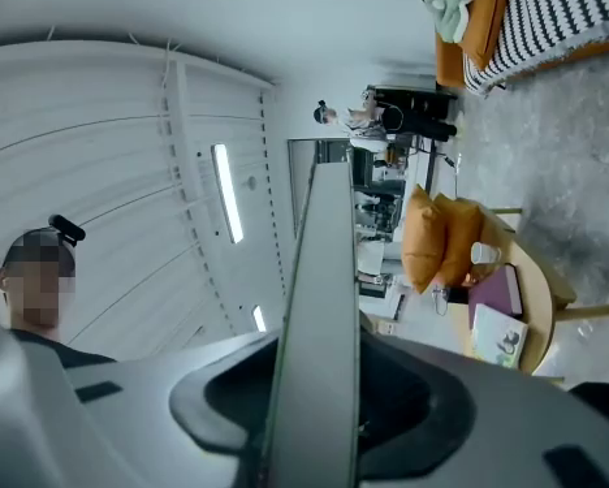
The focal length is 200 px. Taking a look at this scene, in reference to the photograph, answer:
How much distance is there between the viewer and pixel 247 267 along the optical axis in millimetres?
3409

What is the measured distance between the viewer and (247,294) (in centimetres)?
346.9

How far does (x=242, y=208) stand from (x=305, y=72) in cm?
239.1

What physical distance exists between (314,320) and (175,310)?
258.0 centimetres

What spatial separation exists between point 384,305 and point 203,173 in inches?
173.25

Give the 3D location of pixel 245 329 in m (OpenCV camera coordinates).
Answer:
(-1.101, 1.570, 3.427)

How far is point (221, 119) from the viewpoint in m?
2.32

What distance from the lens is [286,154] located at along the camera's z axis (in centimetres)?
346.4

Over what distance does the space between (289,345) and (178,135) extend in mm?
2378

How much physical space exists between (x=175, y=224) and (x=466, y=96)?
3375 millimetres

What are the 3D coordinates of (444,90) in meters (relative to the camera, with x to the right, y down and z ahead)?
(1.725, -1.962, 1.752)

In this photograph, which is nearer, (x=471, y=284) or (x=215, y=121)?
(x=471, y=284)

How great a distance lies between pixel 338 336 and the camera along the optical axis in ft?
0.26

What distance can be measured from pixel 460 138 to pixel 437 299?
1903mm

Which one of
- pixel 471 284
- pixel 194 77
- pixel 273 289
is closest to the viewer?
pixel 471 284

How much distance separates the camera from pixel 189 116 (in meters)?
1.85

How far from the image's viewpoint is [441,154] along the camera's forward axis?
2173 mm

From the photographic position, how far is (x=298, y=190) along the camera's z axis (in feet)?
13.00

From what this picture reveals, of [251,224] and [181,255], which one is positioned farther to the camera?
[251,224]

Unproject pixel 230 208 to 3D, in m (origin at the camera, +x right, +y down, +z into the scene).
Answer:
(-0.869, -0.411, 2.260)

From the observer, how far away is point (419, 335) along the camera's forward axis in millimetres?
2453

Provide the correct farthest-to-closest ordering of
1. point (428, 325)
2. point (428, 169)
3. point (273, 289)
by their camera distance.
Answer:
point (273, 289) → point (428, 169) → point (428, 325)

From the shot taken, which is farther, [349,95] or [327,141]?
[327,141]
